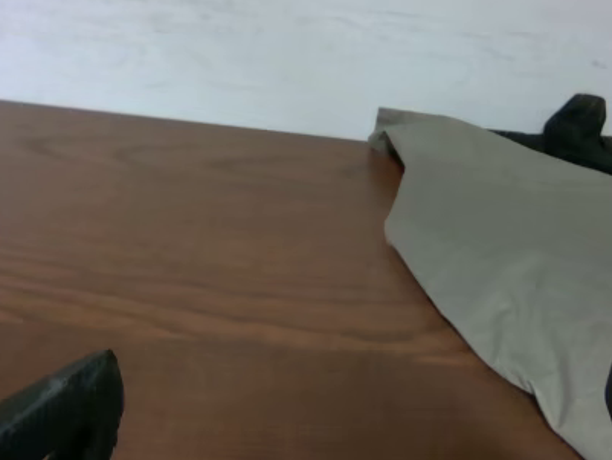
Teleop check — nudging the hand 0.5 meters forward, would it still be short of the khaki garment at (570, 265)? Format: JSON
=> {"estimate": false}
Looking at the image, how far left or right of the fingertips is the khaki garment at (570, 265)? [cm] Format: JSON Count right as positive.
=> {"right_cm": 15.5}
